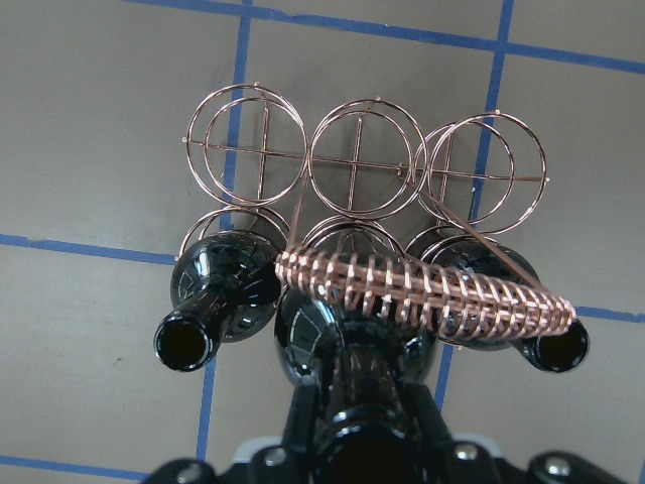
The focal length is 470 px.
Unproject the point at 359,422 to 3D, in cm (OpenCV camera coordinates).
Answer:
(0.8, 4.5, 11.4)

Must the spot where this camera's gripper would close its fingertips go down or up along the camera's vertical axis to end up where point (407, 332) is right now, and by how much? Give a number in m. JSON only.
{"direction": "up", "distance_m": 0.024}

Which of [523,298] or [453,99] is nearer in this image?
[523,298]

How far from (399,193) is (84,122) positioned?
30.5 centimetres

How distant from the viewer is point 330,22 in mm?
427

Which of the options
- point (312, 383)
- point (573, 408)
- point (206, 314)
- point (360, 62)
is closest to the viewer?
point (312, 383)

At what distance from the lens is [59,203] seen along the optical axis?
44.9 centimetres

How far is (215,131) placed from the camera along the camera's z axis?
44.1cm

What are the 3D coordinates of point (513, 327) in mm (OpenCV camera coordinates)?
(65, 31, 163)

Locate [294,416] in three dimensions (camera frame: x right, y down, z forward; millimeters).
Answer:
(-10, 51, 132)

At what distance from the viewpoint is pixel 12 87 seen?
0.432 m

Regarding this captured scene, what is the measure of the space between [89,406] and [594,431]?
1.746 feet

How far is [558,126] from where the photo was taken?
1.459 feet

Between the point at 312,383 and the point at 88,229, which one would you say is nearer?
the point at 312,383

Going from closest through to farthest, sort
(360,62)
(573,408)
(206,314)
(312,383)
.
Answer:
(312,383)
(206,314)
(360,62)
(573,408)

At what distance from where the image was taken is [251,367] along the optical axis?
0.477 meters

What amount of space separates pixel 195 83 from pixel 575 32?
0.358 meters

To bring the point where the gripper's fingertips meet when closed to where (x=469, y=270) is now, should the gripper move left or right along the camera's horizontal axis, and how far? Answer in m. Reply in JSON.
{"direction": "right", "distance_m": 0.086}

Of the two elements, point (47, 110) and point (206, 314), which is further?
point (47, 110)

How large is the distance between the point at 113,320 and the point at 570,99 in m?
0.496

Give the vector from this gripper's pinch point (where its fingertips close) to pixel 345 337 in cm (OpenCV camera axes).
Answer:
(-0.5, -2.6, 0.3)

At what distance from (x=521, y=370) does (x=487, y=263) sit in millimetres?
233

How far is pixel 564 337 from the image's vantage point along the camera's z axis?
0.750ft

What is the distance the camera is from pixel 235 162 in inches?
17.51

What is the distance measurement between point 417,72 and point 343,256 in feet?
1.021

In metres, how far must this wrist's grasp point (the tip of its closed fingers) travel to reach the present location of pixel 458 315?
0.048

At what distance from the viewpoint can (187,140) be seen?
1.381 ft
